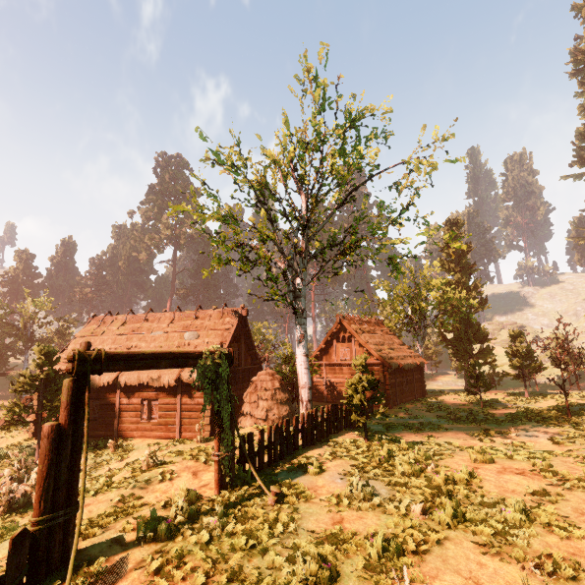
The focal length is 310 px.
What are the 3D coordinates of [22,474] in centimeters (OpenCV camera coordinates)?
(-1259, 848, 1468)

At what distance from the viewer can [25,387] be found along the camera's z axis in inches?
643

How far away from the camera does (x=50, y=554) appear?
5163 mm

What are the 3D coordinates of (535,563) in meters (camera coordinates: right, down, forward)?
(3.70, 4.14, 4.69)

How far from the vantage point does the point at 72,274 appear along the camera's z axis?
7952cm

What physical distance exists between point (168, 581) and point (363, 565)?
304cm

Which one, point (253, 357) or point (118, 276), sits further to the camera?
point (118, 276)

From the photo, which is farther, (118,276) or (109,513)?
(118,276)

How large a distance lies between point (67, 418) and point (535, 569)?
8.01 metres

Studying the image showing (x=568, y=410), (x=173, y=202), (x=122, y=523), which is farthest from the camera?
(x=173, y=202)

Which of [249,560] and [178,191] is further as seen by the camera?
[178,191]

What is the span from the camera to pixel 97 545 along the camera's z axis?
5.97 m

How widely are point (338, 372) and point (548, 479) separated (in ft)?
69.2

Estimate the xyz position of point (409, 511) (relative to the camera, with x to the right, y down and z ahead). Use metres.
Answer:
(2.50, 4.67, 6.61)

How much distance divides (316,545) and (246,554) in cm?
121

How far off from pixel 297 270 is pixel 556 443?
1413 cm

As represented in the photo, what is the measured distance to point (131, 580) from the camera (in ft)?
16.1

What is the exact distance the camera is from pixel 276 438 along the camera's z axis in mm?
10420

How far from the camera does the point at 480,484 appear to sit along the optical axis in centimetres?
783

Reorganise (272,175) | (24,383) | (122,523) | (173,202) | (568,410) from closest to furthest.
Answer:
1. (122,523)
2. (272,175)
3. (24,383)
4. (568,410)
5. (173,202)

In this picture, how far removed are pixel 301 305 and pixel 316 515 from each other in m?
9.53

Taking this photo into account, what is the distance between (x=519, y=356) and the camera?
2826cm

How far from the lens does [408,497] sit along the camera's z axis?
718 centimetres
